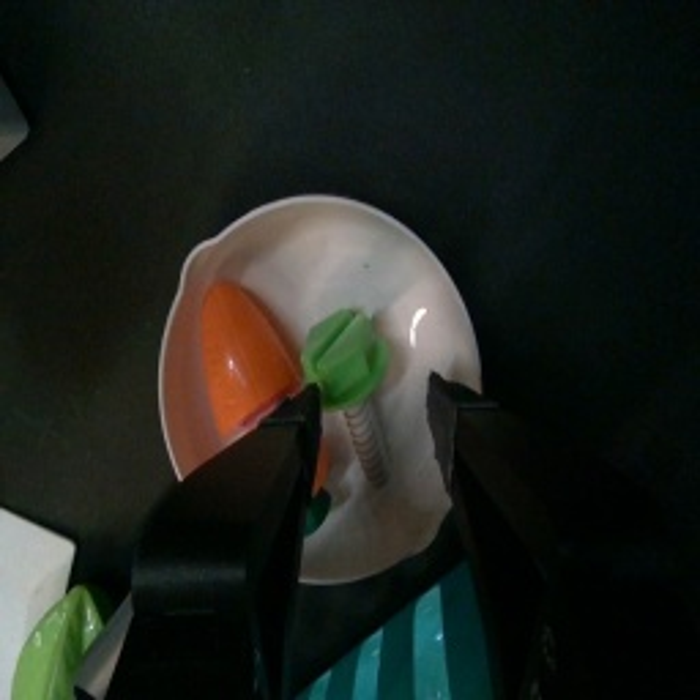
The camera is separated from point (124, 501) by 19.2 centimeters.
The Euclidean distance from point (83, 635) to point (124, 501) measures 4.8 centimeters.
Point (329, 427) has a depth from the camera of 17.5 centimeters.
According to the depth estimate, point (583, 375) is 17.6 centimeters from the camera.
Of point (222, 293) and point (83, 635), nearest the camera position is point (222, 293).
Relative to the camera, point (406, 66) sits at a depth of 14.7 centimeters.
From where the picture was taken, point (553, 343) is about 17.2 centimeters away.
